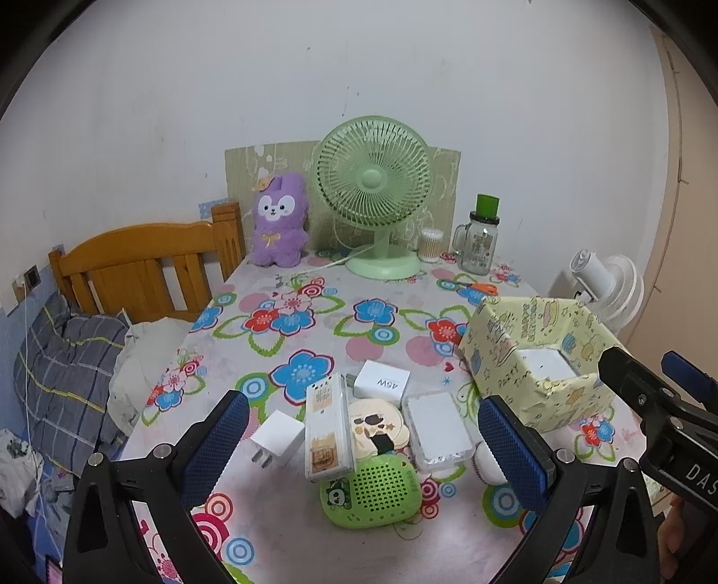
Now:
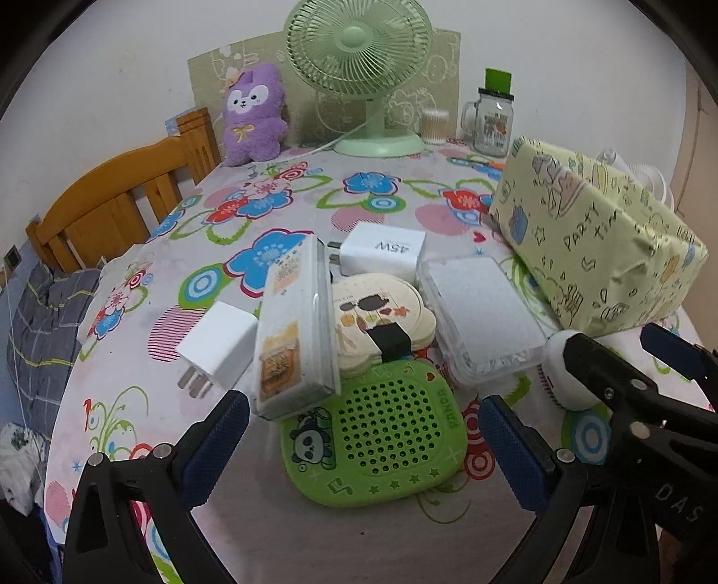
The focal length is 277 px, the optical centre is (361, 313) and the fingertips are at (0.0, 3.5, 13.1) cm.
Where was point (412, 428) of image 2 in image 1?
[392, 490]
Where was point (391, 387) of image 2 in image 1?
[381, 468]
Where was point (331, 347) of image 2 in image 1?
[351, 447]
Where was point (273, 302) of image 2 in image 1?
[315, 416]
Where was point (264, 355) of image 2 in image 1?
[313, 449]
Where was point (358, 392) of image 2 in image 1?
[363, 470]
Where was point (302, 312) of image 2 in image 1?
[337, 428]
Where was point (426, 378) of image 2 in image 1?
[401, 464]
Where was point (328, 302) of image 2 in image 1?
[348, 419]
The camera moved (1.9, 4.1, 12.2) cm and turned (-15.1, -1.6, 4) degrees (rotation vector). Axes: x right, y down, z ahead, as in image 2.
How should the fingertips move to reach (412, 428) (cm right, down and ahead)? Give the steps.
Match in image 1: (392, 490)
Lens distortion: too large to triangulate
Estimated depth ≈ 12.4 cm
Right of the camera ≈ 2.4 cm
Down from the camera ≈ 5.5 cm
From the fingertips = (right, down, depth) - fingertips = (2.4, 5.5, 12.4) - (0.0, 3.5, 13.1) = (2.4, 2.0, -0.7) cm
If I closed now, would that point be between the fingertips? maybe
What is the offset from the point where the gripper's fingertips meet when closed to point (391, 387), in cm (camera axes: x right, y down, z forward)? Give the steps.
Match in image 1: (381, 468)
Lens distortion: too large to triangulate
Estimated depth ≈ 13.9 cm
Right of the camera = (x - centre x) * depth / focal length = (391 - 361) * 13.9 / 277 = 1.5 cm
Down from the camera = (y - centre y) * depth / focal length = (387 - 313) * 13.9 / 277 = 3.7 cm
From the fingertips = (right, down, depth) - fingertips = (1.5, 3.7, 13.9) - (0.0, 3.5, 13.1) = (1.5, 0.2, 0.8) cm
If I closed now, would that point be between the fingertips? maybe
